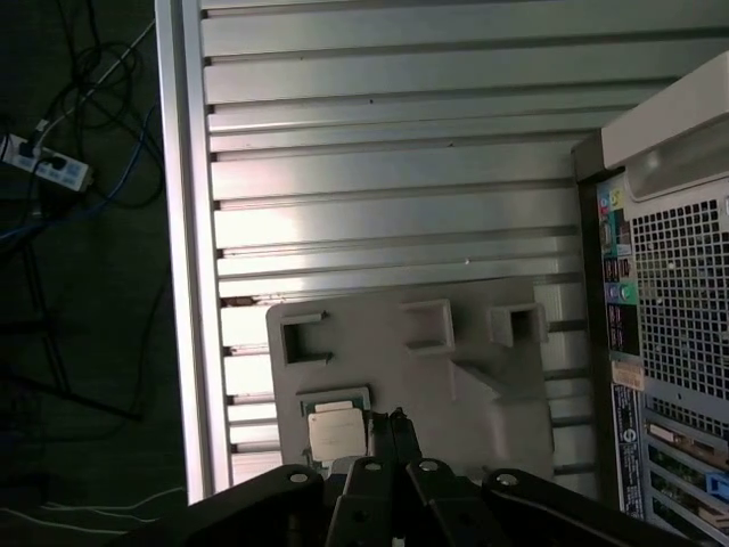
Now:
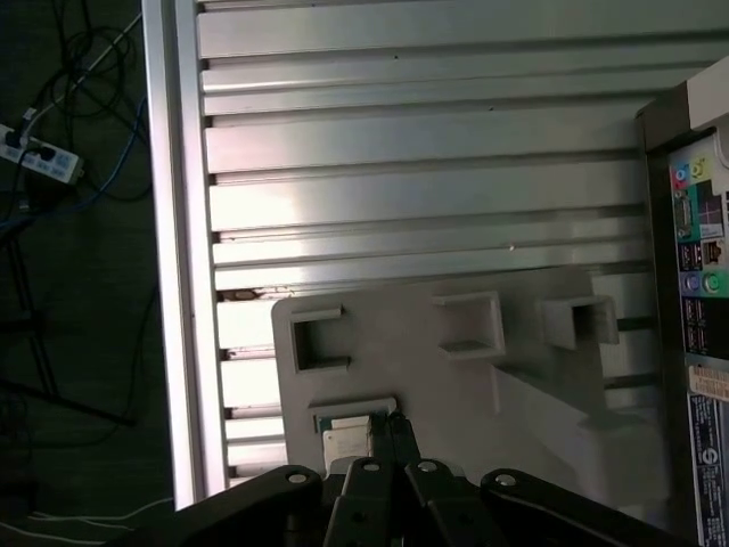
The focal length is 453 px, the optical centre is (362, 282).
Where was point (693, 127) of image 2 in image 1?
[606, 166]
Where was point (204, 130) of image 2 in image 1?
[210, 164]
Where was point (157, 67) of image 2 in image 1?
[171, 112]
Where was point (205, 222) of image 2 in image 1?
[211, 241]
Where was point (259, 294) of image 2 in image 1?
[256, 301]
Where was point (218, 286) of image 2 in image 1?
[221, 294]
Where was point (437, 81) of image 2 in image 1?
[405, 122]
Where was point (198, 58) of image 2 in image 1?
[205, 104]
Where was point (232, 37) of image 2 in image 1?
[234, 85]
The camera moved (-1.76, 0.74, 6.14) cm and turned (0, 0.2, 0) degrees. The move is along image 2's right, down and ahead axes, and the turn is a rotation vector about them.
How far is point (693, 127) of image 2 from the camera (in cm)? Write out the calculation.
Match in image 1: (606, 166)
Lens distortion: small
Corrected for the turn = (606, 166) rotated by (0, -0.2, 0) degrees = (604, 166)
Disparity in x = 604 − 693 = -89 px
Pixels from centre = 604 − 362 = 242 px
Depth = (focal length × move right − pixels from centre × move ahead) / disparity = (453 × (-1.76) − 242 × 6.14) / (-89) = (-797.28 − 1485.88) / (-89) = -2283.16 / (-89) = 25.7 cm
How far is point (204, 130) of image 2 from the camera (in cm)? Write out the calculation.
Match in image 1: (210, 164)
Lens distortion: small
Corrected for the turn = (210, 164) rotated by (0, -0.2, 0) degrees = (208, 164)
Disparity in y = 164 − 130 = 34 px
Pixels from centre = 164 − 282 = -118 px
Depth = (focal length × move down − pixels from centre × move ahead) / disparity = (453 × 0.74 − (-118) × 6.14) / 34 = (335.22 − (-724.52)) / 34 = 1059.74 / 34 = 31.2 cm
